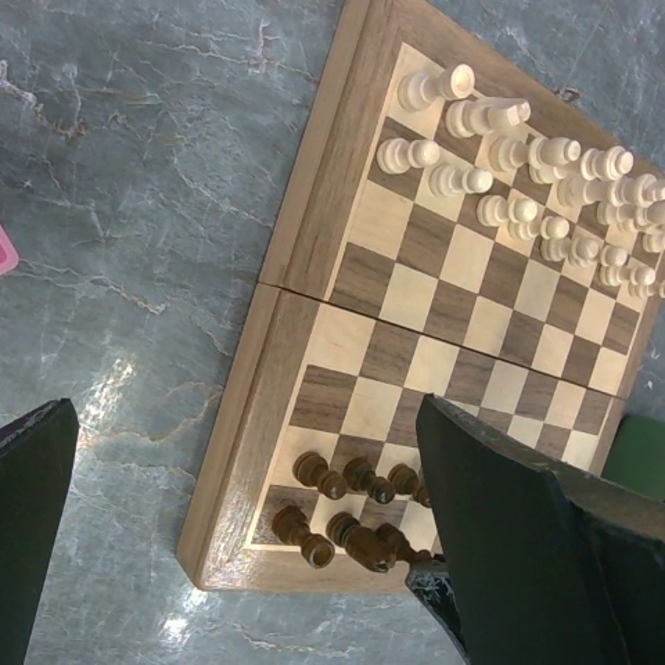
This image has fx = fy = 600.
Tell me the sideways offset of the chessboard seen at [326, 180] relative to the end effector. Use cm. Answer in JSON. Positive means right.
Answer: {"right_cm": 3.5}
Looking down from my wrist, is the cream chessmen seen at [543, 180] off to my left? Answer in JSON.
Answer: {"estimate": false}
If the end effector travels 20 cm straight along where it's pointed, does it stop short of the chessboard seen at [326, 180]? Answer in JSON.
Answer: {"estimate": false}
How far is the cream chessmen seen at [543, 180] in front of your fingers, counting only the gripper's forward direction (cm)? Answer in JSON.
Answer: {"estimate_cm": 18.3}
